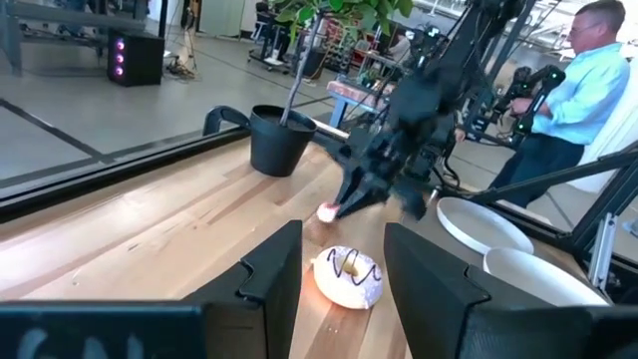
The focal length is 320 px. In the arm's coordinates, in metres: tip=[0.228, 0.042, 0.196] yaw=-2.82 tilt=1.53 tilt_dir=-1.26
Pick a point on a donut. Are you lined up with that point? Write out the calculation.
Donut: at (349, 280)
Going straight down, the gripper lands: below the image
Gap right in the image ~ 0.077 m
Gap up in the image ~ 0.203 m
Image right, in the arm's axes = (cos(yaw), sin(yaw)) = (cos(-2.82), sin(-2.82)) = (-0.949, -0.316)
Image up, in the arm's axes = (-sin(yaw), cos(yaw)) = (0.316, -0.949)
Move = gap right * image right + gap up * image up = 0.077 * (-0.949, -0.316) + 0.203 * (0.316, -0.949) = (-0.009, -0.217) m
Target = tip + move = (0.228, 0.042) + (-0.009, -0.217) = (0.219, -0.175) m
Distance to move = sqrt((-0.009)**2 + (-0.217)**2) = 0.217 m
Lined up (within 0.02 m)? 0.217 >= 0.02, so no
